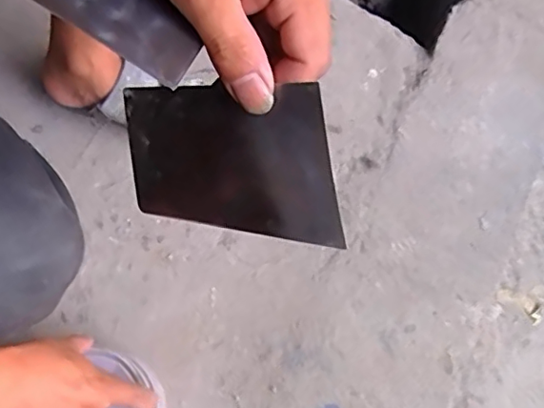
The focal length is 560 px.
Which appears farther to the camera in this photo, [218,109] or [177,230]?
[177,230]

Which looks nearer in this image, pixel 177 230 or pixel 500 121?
pixel 177 230

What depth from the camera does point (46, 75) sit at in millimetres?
651

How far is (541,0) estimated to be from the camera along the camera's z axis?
81.6 cm

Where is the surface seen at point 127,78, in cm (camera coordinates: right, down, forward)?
(-16.8, -14.5, 63.5)

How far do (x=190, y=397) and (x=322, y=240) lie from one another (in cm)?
44.2

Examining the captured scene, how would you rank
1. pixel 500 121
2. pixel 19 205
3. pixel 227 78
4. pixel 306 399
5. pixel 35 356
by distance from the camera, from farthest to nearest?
pixel 500 121, pixel 306 399, pixel 35 356, pixel 19 205, pixel 227 78

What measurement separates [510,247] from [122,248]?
490 millimetres

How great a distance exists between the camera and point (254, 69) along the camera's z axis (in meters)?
0.245

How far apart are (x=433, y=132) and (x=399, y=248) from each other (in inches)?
6.48

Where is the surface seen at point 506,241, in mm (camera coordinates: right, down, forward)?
(298, 48, 730)

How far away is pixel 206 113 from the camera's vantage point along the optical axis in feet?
0.900

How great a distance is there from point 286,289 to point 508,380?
28.6 centimetres

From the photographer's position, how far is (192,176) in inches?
11.48

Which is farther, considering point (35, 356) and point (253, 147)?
point (35, 356)

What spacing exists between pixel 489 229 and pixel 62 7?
2.105 ft

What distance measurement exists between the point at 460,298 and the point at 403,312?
76 millimetres

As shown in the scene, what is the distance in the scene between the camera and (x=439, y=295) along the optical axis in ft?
2.292

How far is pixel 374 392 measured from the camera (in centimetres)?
65.3

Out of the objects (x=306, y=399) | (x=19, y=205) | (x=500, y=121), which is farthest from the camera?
(x=500, y=121)

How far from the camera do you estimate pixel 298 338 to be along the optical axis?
0.664 m

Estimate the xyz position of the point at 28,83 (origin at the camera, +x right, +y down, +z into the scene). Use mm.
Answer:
(-323, -160, 719)

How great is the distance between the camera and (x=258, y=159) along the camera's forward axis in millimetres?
267
